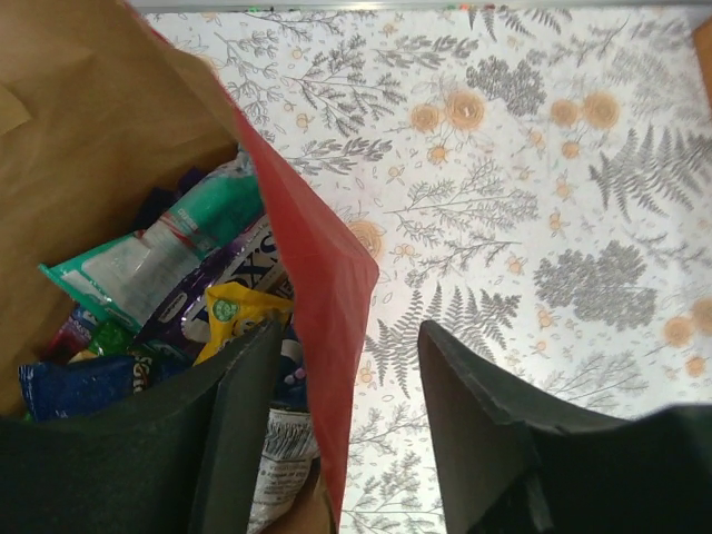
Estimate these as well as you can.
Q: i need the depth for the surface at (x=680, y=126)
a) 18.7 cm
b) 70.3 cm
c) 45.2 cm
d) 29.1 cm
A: c
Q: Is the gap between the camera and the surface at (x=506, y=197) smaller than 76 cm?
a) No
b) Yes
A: b
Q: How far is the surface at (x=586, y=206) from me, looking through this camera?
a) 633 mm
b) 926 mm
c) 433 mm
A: c
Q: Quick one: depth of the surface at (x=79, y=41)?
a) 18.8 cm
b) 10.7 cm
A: a
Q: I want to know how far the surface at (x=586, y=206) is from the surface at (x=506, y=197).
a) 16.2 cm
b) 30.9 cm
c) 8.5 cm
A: c
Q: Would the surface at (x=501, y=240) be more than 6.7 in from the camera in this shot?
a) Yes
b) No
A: a
